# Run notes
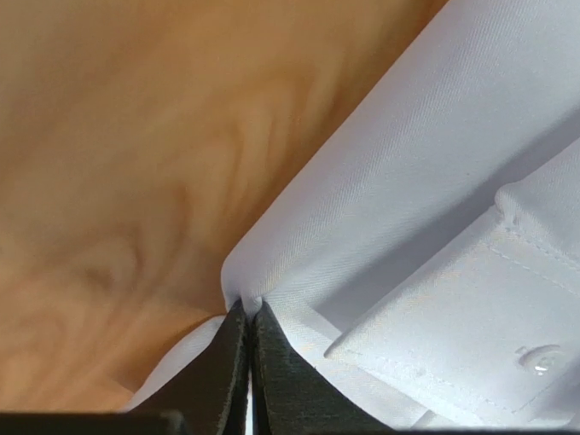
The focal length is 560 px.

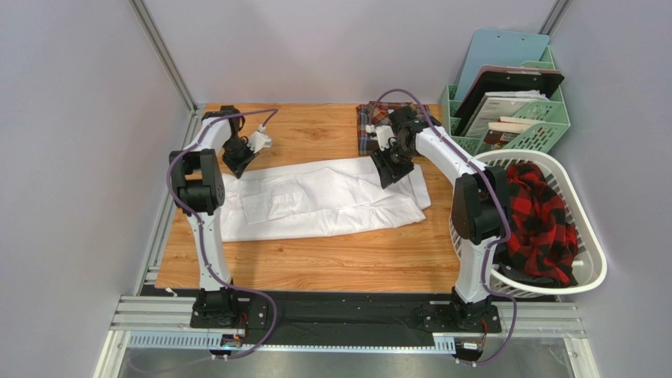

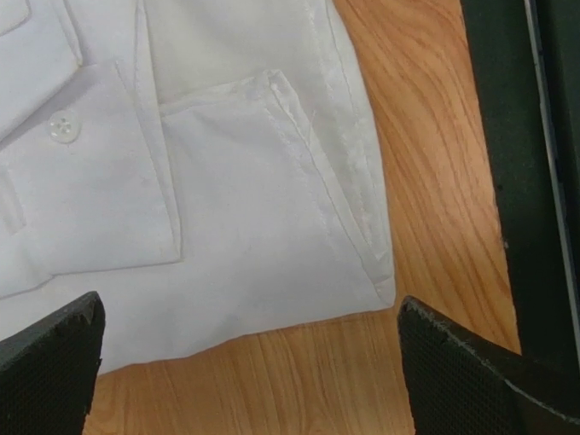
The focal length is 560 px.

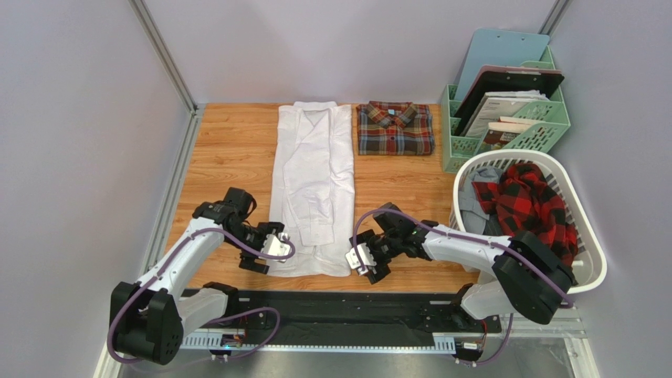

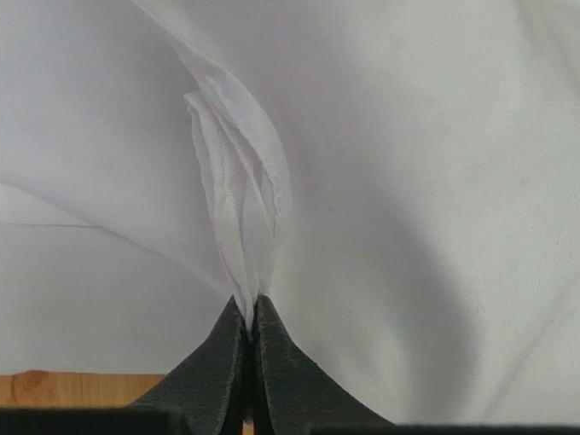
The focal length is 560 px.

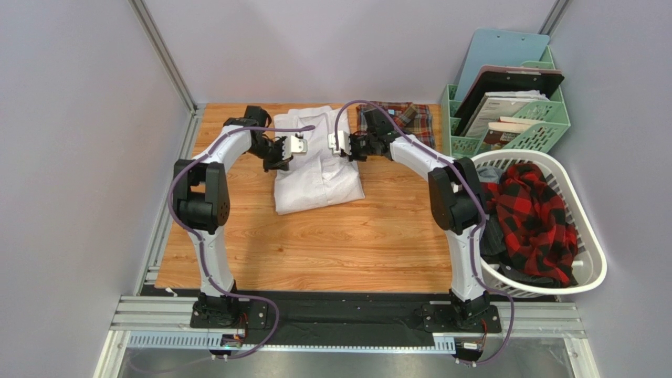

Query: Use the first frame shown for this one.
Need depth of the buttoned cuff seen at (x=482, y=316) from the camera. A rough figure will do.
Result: 6in
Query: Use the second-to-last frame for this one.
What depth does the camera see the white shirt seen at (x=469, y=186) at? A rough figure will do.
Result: 8in
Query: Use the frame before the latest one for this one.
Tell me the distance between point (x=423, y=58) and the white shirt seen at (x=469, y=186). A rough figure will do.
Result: 2in
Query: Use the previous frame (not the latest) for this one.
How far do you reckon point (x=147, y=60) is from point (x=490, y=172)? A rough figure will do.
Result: 5in
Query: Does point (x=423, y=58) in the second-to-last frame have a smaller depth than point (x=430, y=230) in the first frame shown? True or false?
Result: false
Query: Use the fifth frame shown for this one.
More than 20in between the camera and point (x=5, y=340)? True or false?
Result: false
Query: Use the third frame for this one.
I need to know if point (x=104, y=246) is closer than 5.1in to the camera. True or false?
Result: false
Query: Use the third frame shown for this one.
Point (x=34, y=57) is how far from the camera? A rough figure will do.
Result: 8in
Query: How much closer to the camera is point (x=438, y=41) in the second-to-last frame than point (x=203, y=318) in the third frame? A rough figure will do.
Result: 1in
